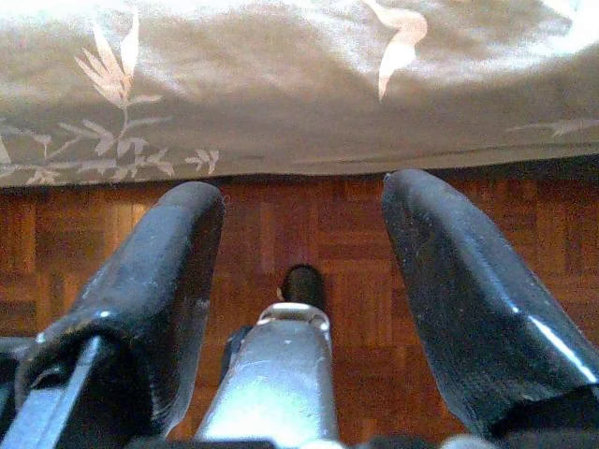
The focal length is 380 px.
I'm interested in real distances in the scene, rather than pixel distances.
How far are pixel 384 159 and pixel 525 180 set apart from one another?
1.400ft

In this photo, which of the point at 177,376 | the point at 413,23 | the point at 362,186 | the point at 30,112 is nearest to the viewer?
the point at 177,376

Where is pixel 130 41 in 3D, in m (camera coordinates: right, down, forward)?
(-0.117, -0.128, 0.265)

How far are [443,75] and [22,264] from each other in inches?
29.99

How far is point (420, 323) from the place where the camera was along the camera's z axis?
8.1 centimetres

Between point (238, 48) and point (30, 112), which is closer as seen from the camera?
point (238, 48)

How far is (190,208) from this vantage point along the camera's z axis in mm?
78

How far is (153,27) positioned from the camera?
0.852 feet

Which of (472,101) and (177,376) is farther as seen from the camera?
(472,101)

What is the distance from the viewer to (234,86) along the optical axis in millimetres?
284

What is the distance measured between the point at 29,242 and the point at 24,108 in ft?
1.601

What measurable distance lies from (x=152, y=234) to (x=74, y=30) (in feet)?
0.882

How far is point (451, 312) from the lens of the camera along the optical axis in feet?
0.219

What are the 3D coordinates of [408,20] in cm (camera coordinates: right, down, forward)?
(7.9, -14.1, 25.9)

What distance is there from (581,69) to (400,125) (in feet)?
0.438

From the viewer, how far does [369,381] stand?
2.218 ft

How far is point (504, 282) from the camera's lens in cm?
5.7

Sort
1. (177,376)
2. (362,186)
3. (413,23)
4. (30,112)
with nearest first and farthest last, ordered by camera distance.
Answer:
(177,376)
(413,23)
(30,112)
(362,186)

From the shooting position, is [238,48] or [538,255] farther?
[538,255]

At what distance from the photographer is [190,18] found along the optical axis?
10.11 inches

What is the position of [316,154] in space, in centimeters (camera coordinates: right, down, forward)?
(2.2, -6.8, 38.6)

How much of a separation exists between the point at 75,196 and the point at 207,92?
52.2 centimetres

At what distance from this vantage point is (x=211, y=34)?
0.856ft
